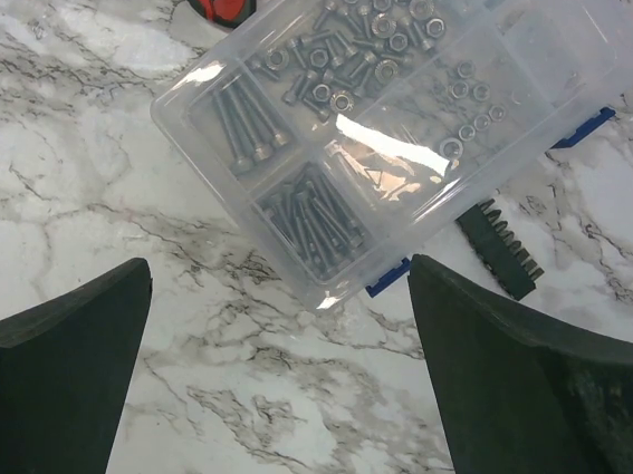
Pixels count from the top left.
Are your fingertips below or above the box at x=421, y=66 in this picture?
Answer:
below
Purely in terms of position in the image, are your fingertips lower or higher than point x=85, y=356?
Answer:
higher
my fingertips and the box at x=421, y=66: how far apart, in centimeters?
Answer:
15.0
